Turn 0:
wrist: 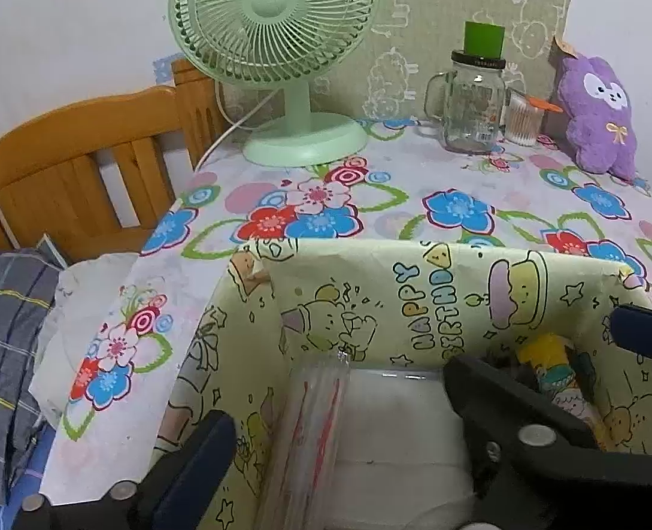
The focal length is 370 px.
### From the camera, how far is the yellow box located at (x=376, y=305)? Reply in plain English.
The camera is 0.171 meters from the yellow box located at (x=376, y=305).

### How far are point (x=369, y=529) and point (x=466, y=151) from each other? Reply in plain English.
That's roughly 0.464 meters.

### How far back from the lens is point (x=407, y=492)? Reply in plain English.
Around 0.132 meters.

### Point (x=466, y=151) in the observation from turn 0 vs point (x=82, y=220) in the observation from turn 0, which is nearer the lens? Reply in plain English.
point (x=466, y=151) in the observation from turn 0

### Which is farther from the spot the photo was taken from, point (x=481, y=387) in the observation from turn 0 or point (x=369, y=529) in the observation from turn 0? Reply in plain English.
The more distant is point (x=369, y=529) in the observation from turn 0.

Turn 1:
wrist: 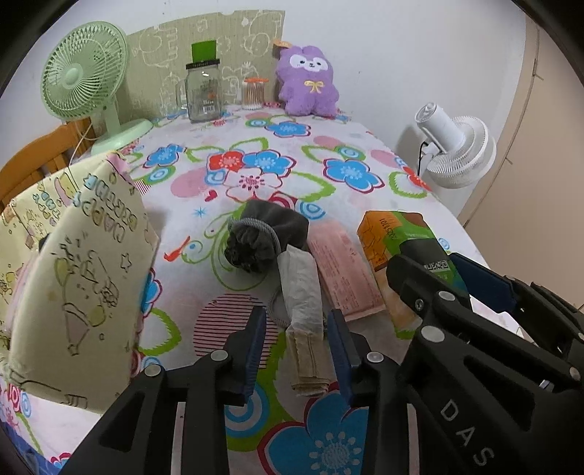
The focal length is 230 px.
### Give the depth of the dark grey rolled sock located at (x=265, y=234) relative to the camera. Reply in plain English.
It's roughly 0.147 meters from the lens.

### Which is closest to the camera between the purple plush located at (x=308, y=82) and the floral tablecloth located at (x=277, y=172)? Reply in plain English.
The floral tablecloth, I think.

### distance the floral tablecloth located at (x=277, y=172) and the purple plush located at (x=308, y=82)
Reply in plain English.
approx 0.298 meters

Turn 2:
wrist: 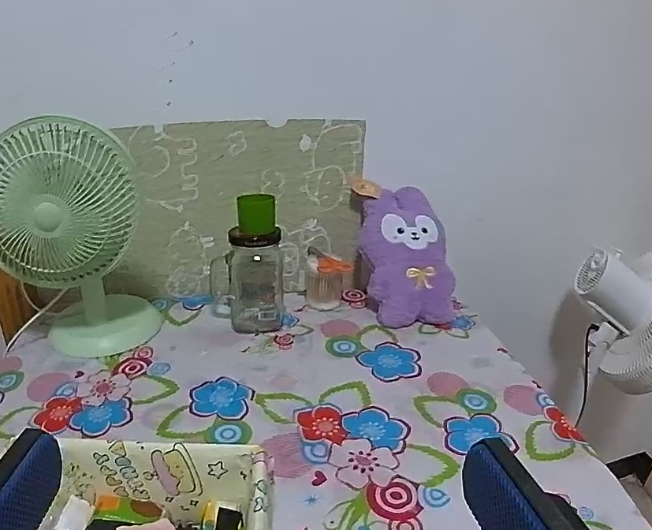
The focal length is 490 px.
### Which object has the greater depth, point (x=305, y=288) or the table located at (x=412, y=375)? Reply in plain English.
Point (x=305, y=288) is further away.

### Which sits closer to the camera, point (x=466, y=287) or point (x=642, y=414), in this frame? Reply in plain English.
That would be point (x=466, y=287).

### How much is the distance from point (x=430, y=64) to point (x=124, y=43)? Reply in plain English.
It's about 0.476 meters.

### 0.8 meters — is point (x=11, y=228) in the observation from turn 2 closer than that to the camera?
yes

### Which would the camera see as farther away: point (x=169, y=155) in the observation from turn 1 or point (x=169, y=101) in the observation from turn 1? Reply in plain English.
That would be point (x=169, y=101) in the observation from turn 1.

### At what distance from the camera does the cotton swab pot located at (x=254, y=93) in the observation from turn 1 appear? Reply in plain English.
About 0.413 meters.

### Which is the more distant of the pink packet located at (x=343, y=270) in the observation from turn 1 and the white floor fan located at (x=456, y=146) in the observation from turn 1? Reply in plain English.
The white floor fan, by depth.

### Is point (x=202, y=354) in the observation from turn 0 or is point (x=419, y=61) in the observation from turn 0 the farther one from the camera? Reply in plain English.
Point (x=419, y=61) in the observation from turn 0 lies farther out.

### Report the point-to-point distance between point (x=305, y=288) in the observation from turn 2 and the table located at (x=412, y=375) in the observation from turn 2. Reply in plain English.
It comes to 0.285 meters.

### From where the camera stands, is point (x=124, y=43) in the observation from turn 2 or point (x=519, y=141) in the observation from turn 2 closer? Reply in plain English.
Point (x=124, y=43) in the observation from turn 2 is nearer.

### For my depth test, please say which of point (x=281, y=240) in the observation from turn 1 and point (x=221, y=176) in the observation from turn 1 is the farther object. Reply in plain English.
Point (x=221, y=176) in the observation from turn 1 sits farther back.

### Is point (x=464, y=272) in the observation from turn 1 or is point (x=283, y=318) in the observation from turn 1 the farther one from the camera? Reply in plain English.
That's point (x=283, y=318) in the observation from turn 1.

